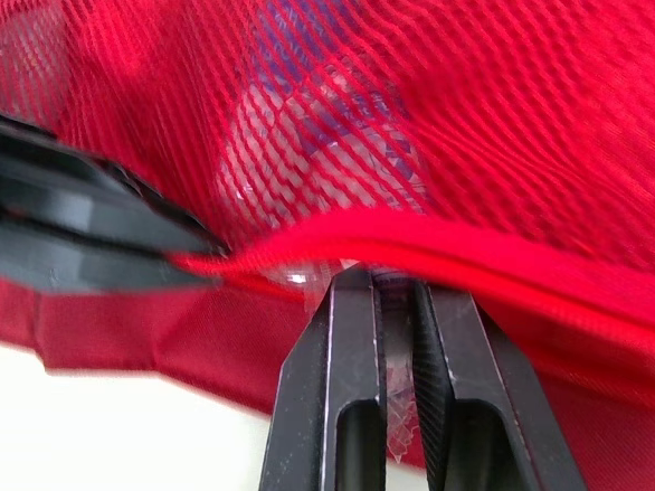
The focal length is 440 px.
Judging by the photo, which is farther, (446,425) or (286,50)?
(286,50)

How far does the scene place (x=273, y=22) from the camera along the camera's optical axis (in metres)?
0.12

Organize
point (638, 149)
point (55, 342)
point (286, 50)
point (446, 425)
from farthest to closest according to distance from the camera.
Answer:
point (55, 342) → point (286, 50) → point (638, 149) → point (446, 425)

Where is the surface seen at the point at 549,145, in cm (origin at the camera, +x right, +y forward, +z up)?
(5.0, 9.6, 2.2)

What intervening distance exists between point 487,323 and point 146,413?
0.12 m

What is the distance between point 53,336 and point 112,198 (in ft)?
0.27

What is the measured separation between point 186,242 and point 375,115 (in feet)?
0.18

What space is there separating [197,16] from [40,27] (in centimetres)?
6.9

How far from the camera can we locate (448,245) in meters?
0.08

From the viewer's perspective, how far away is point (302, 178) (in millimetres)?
111

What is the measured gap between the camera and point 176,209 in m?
0.11

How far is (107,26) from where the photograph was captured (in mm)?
151

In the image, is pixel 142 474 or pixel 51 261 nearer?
pixel 51 261

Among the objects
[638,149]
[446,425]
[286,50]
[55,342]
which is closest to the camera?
[446,425]

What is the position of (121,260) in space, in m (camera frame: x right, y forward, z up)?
(-0.047, 0.101, -0.003)

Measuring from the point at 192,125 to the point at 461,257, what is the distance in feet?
0.30

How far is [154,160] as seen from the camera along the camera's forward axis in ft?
0.44

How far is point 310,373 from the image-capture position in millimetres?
63

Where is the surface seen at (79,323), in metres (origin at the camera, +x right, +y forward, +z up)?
(-0.085, 0.151, -0.027)

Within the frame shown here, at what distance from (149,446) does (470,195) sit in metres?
0.12

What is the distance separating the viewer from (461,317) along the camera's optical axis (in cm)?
6.8

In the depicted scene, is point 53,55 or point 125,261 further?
point 53,55

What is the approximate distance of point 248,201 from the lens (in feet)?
0.39
